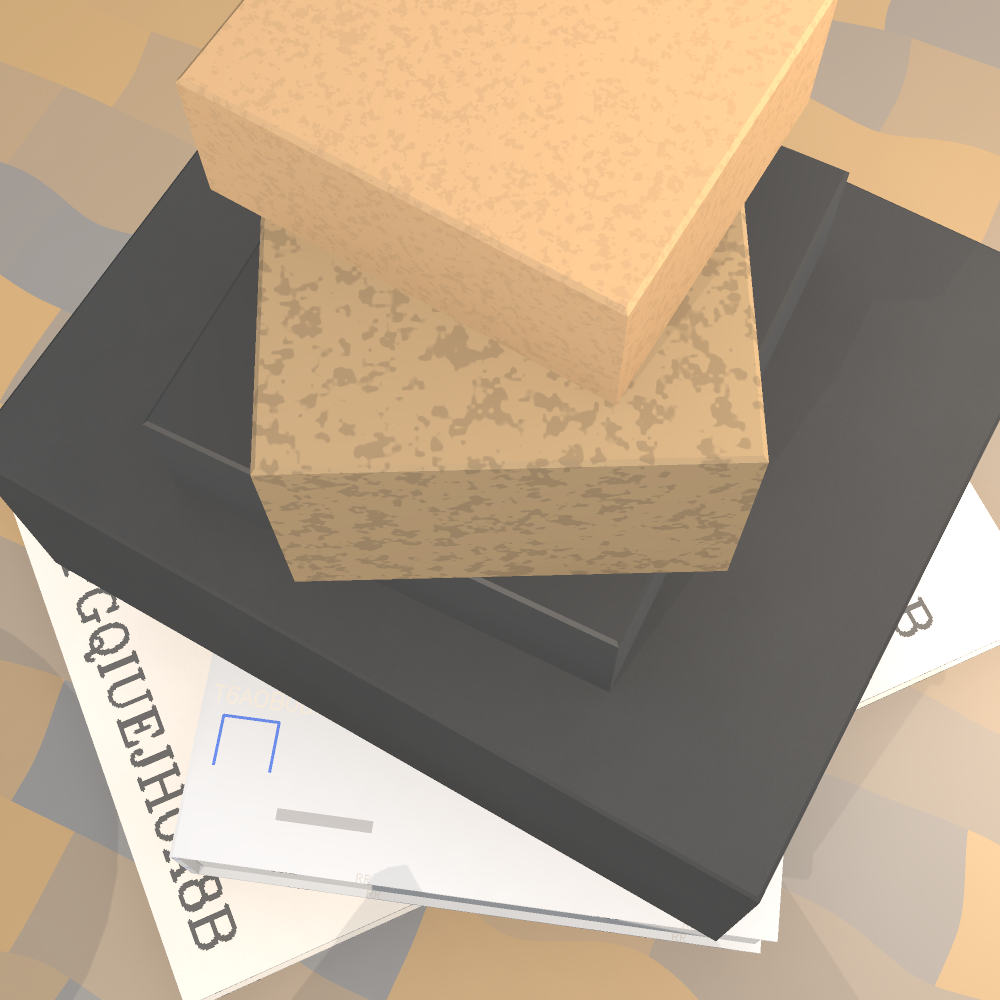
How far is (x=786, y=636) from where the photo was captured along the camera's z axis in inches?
12.15

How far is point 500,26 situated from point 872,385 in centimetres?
13.8

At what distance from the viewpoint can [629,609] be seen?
277 mm

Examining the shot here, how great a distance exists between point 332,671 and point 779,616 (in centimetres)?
9.2

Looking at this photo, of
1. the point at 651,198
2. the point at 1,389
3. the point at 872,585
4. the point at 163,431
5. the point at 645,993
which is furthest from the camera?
the point at 1,389

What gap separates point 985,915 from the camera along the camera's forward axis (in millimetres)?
394

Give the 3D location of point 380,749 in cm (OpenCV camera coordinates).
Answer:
(-2.9, 6.0, 37.2)

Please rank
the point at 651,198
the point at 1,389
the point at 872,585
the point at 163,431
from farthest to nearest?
the point at 1,389
the point at 872,585
the point at 163,431
the point at 651,198

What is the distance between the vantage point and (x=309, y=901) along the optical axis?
387 mm

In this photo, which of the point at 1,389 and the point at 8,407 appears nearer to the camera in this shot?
the point at 8,407

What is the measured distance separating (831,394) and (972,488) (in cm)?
11.6

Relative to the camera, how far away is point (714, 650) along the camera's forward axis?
1.009ft

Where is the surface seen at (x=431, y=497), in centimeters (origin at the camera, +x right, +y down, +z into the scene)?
(-1.1, 0.0, 24.2)

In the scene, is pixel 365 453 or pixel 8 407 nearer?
pixel 365 453

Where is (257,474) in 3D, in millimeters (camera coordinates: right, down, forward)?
(-37, -4, 232)

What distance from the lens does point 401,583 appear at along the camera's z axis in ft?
1.00

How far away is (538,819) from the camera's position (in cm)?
33.9

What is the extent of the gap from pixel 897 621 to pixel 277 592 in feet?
0.41

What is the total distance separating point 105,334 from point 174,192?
0.04m

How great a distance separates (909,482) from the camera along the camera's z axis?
321 millimetres

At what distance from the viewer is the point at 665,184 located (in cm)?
21.5

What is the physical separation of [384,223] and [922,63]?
0.32 meters

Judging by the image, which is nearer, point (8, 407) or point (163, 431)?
point (163, 431)
